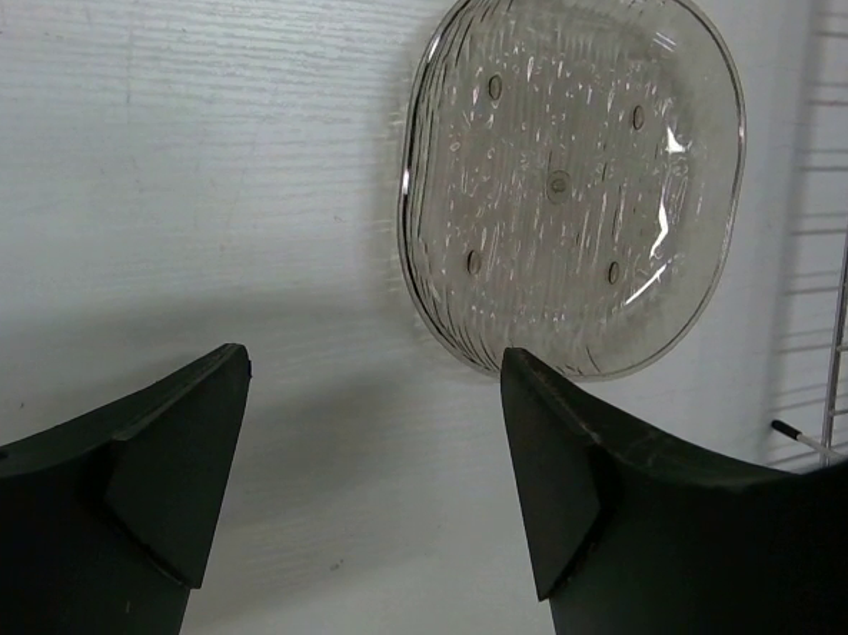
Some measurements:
How far apart are the fingertips and the pale translucent plate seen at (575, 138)?
[A] 0.07 metres
[B] 0.13 metres
[B]
